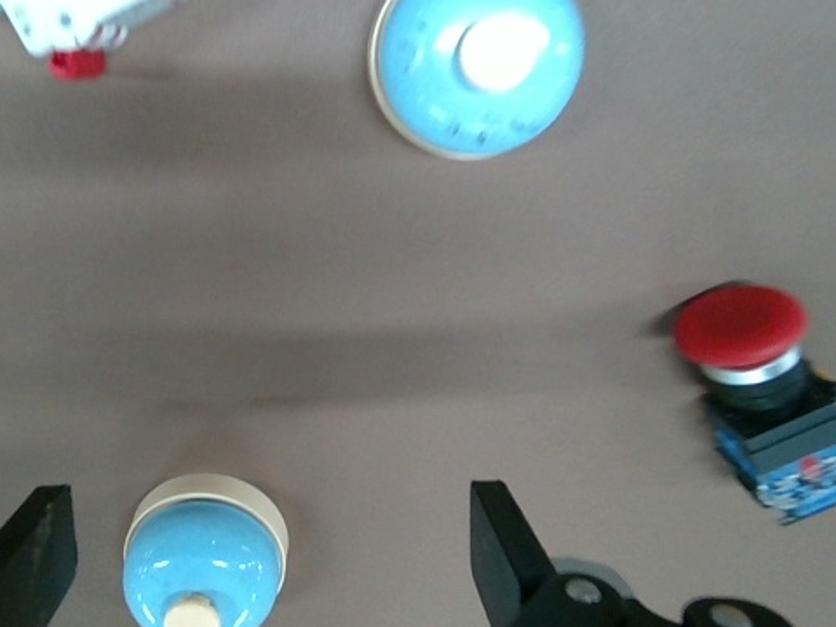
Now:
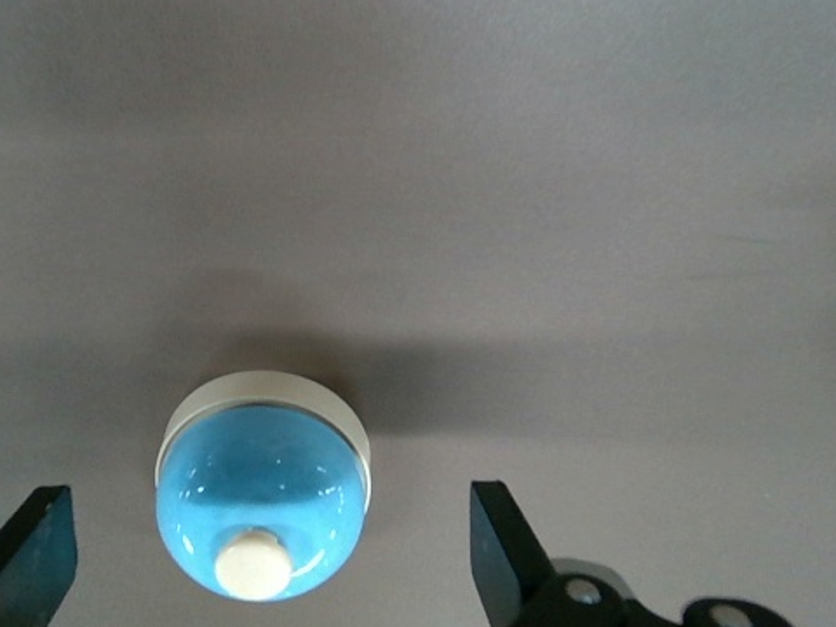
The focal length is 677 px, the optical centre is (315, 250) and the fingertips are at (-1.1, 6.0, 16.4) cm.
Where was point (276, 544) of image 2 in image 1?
[208, 605]
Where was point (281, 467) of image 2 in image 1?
[214, 547]
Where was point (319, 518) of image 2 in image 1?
[242, 585]
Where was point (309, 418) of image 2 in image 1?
[235, 509]
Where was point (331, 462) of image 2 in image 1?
[251, 542]
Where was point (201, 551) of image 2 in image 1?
[154, 612]
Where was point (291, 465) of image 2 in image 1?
[222, 545]
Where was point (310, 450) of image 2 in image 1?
[236, 533]
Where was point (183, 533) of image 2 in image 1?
[142, 599]
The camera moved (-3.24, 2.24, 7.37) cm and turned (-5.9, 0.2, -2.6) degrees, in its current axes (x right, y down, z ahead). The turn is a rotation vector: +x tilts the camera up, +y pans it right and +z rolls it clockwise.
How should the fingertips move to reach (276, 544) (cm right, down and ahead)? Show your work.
Match in image 1: (208, 605)
Lens distortion: small
Corrected for the turn = (208, 605) rotated by (5.9, -0.2, 2.6) degrees = (197, 516)
Disparity in x = 197 - 276 = -79 px
Pixels from centre = 197 - 315 = -118 px
Depth = (focal length * move right - pixels from centre * move ahead) / disparity = (677 * (-3.24) - (-118) * 7.37) / (-79) = (-2193.48 - (-869.66)) / (-79) = -1323.82 / (-79) = 16.8 cm
Right of the camera = (x - centre x) * depth / focal length = (276 - 315) * 16.8 / 677 = -1.0 cm
Down from the camera = (y - centre y) * depth / focal length = (544 - 250) * 16.8 / 677 = 7.3 cm
Offset = (right, down, depth) - fingertips = (-1.0, 7.3, 16.8) - (-1.1, 6.0, 16.4) = (0.1, 1.3, 0.4) cm
If I closed now, would that point be between the fingertips? maybe
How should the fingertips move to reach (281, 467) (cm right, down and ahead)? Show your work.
Match in image 1: (214, 547)
Lens distortion: small
Corrected for the turn = (214, 547) rotated by (5.9, -0.2, 2.6) degrees = (204, 463)
Disparity in x = 204 - 281 = -77 px
Pixels from centre = 204 - 315 = -111 px
Depth = (focal length * move right - pixels from centre * move ahead) / disparity = (677 * (-3.24) - (-111) * 7.37) / (-77) = (-2193.48 - (-818.07)) / (-77) = -1375.41 / (-77) = 17.9 cm
Right of the camera = (x - centre x) * depth / focal length = (281 - 315) * 17.9 / 677 = -0.9 cm
Down from the camera = (y - centre y) * depth / focal length = (467 - 250) * 17.9 / 677 = 5.7 cm
Offset = (right, down, depth) - fingertips = (-0.9, 5.7, 17.9) - (-1.1, 6.0, 16.4) = (0.2, -0.3, 1.5) cm
If I closed now, would that point be between the fingertips? maybe
